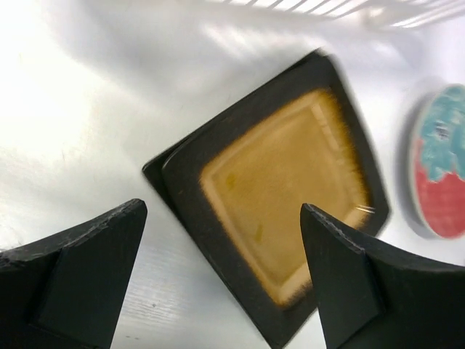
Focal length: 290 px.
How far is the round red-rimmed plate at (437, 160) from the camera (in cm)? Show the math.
Actual span ≈ 18.5 cm
Edges: (437, 94), (437, 235)
Span in the image = 235 − 94 = 141 px
Depth = focal length × actual span / span in the image = 290 × 18.5 / 141 = 38.0 cm
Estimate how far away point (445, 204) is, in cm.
40.8
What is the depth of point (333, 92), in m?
0.274
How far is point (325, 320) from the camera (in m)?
0.107
